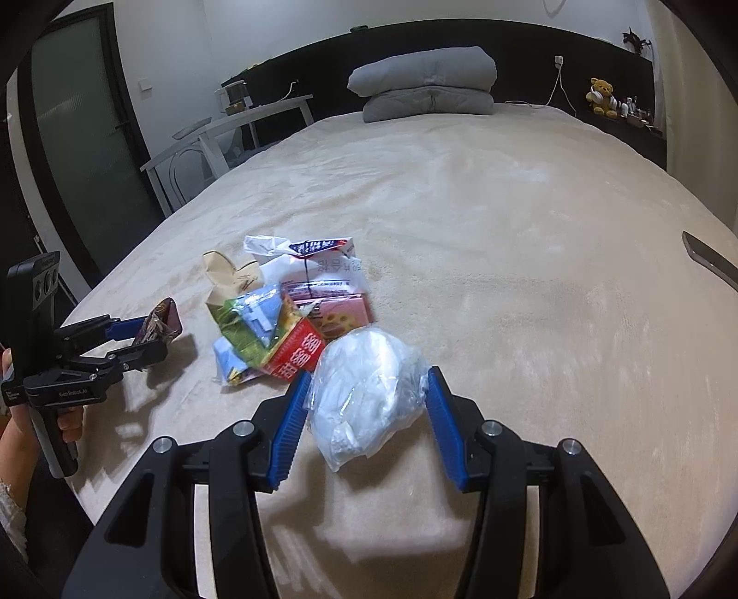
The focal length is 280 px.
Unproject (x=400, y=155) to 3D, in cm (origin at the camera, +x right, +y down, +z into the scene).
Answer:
(6.9, -29.2, 49.0)

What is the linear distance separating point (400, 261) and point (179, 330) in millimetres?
197

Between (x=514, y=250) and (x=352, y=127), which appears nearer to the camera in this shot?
(x=514, y=250)

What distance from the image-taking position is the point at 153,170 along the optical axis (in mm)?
1020

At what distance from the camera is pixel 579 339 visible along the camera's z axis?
0.479ft

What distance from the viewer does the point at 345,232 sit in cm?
29.3

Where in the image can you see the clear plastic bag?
(367, 392)

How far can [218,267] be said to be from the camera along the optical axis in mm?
227

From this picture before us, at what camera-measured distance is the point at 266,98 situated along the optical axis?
4.939 ft

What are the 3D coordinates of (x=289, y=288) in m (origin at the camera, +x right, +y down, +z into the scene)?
(-0.049, -0.012, 0.181)

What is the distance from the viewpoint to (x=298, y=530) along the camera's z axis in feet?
0.35

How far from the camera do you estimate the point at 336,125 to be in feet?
3.92

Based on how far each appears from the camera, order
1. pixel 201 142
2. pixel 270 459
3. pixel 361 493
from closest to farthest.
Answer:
pixel 270 459 < pixel 361 493 < pixel 201 142

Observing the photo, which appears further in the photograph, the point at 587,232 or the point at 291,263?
the point at 587,232

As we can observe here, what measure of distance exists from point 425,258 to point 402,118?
45.21 inches

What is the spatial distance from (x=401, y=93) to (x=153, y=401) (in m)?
1.35

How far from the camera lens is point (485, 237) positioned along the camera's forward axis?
0.24 meters

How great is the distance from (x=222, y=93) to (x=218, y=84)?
53.5 cm
